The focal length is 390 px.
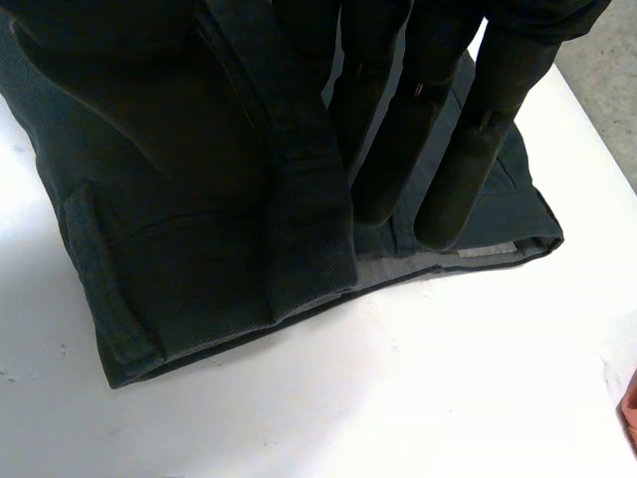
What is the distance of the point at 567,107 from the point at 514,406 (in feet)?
1.700

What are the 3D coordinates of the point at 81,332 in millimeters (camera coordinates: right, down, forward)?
(-82, 34, 136)

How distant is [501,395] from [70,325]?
0.750 feet

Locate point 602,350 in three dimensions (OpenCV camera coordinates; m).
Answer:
(0.239, 0.095, 0.323)

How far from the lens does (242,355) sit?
6.32 inches

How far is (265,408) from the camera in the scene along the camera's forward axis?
6.20 inches

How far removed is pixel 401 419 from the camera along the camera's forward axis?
189mm

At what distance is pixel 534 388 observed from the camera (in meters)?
0.253

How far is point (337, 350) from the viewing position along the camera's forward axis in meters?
0.185

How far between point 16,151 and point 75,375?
8.7 centimetres

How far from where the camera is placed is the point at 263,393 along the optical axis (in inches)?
6.28

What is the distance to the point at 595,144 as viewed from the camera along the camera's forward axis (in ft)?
1.874

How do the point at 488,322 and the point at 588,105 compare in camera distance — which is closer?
the point at 488,322

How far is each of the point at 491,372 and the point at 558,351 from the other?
89mm

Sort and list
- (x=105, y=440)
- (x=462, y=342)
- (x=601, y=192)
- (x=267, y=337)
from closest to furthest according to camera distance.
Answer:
(x=105, y=440)
(x=267, y=337)
(x=462, y=342)
(x=601, y=192)

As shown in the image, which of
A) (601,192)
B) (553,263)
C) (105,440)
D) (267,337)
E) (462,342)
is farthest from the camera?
(601,192)

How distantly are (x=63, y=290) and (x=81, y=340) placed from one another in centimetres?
1.9

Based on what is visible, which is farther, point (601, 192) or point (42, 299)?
point (601, 192)

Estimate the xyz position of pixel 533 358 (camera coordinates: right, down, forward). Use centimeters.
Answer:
(14.9, 8.4, 26.5)

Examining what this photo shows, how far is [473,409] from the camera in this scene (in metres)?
0.216

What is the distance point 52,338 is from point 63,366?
1.1 centimetres

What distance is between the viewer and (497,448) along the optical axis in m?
0.215
